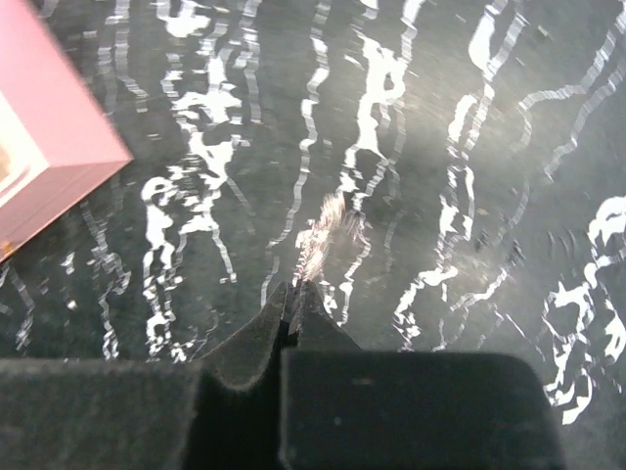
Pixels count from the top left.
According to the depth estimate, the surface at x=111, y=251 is 0.315 m from the camera.
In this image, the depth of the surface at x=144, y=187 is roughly 0.298 m.
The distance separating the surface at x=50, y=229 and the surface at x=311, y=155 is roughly 0.211 m.
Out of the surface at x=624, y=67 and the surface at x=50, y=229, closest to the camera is the surface at x=624, y=67.
